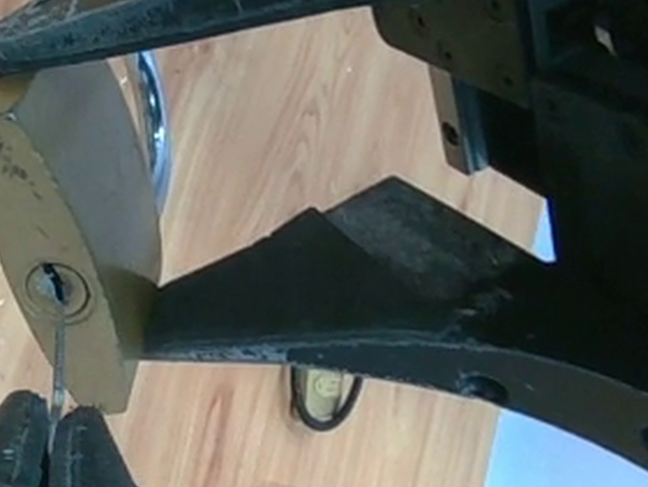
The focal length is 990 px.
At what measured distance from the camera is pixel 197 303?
21.4cm

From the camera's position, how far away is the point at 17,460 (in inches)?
4.27

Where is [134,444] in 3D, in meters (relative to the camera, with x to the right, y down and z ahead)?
(-0.080, 0.085, 0.410)

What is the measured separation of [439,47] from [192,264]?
254 mm

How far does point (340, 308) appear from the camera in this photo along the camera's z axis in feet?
0.672

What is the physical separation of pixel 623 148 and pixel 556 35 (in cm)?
2.4

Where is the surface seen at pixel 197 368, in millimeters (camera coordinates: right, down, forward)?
(-58, 56, 445)

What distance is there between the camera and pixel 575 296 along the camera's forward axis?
0.196 metres

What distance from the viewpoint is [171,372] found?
42.9cm

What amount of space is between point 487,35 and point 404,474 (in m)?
0.485

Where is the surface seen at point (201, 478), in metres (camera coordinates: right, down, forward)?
(-0.057, 0.109, 0.453)

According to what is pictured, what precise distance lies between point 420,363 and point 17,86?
9.2 centimetres

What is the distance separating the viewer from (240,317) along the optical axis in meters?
0.207

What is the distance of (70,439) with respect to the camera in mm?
118

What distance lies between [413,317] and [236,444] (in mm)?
295

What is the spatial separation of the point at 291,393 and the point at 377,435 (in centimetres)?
11.2

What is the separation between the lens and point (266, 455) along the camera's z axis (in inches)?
19.68

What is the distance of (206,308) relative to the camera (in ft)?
0.697
